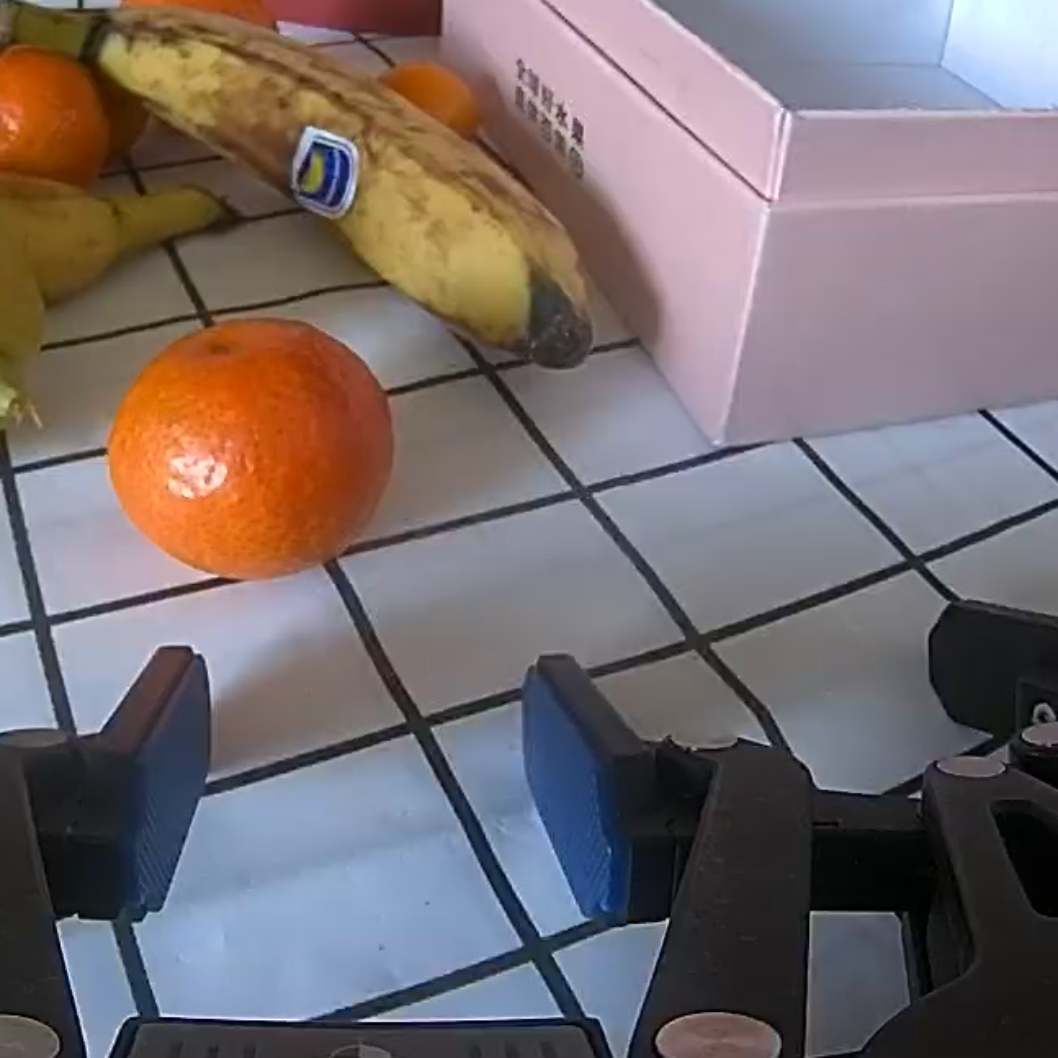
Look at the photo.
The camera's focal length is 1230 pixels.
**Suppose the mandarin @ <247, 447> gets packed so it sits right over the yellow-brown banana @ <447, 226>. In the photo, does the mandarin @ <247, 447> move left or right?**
right

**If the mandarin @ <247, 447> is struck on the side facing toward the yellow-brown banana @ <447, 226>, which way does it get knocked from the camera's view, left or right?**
left

